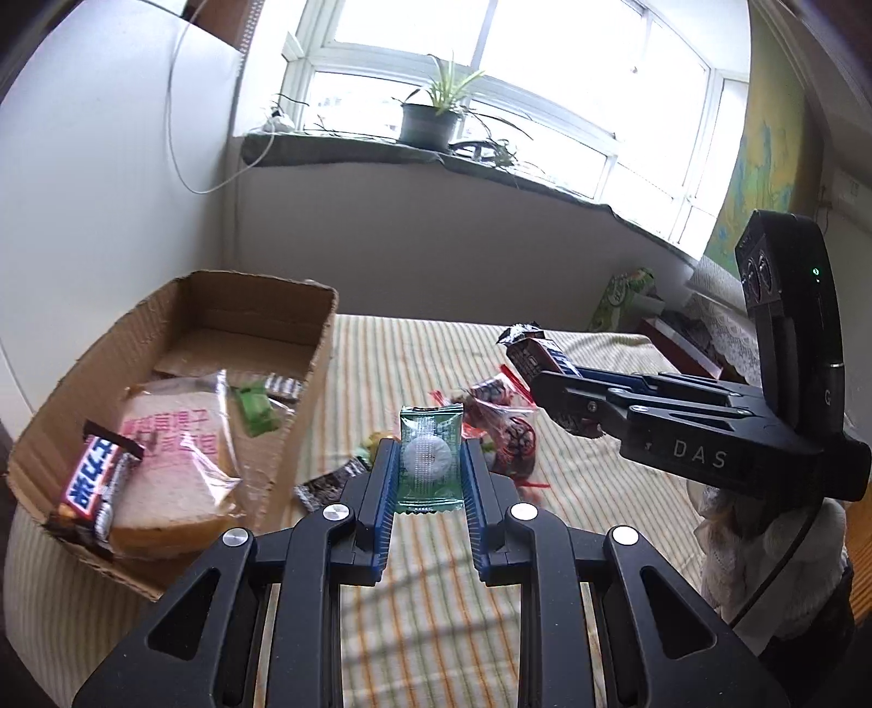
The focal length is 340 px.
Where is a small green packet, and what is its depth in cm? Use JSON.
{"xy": [428, 431], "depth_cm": 11.8}
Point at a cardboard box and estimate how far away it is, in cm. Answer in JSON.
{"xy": [207, 321], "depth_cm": 28.4}
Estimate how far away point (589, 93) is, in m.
1.181
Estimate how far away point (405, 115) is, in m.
0.653
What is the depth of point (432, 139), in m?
0.676
